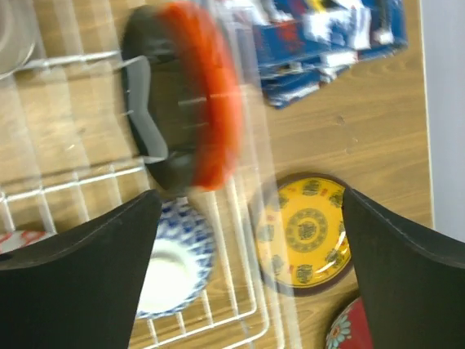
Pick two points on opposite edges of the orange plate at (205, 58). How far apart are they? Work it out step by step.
True size ≈ 13.0 cm
Edges: (189, 2), (225, 181)
Size in the image = √((225 − 189)² + (181 − 2)²) = 183 px
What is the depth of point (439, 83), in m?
0.429
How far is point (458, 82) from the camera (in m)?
0.415
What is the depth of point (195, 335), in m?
0.375
